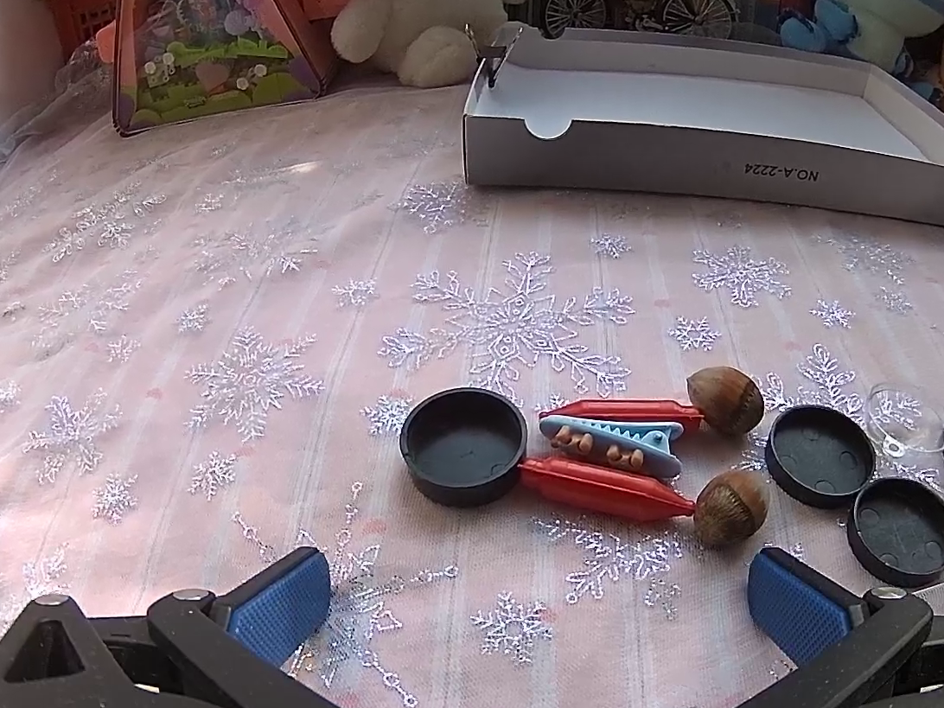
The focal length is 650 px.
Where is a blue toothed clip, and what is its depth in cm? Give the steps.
Location: (630, 445)
Edge pixels: (552, 444), (670, 450)
Size in pixels = √((670 - 552)² + (450 - 444)²) = 118 px
Physical size ≈ 3.2 cm
Distance from the camera = focal length · physical size / size in pixels = 650 · 3.2 / 118 = 17.6 cm
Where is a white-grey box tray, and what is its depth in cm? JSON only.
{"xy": [611, 86], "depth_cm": 40.2}
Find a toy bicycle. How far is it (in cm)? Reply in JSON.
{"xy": [687, 4], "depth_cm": 46.7}
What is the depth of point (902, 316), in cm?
23.5
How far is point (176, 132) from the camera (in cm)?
37.9
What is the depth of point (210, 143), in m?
0.35
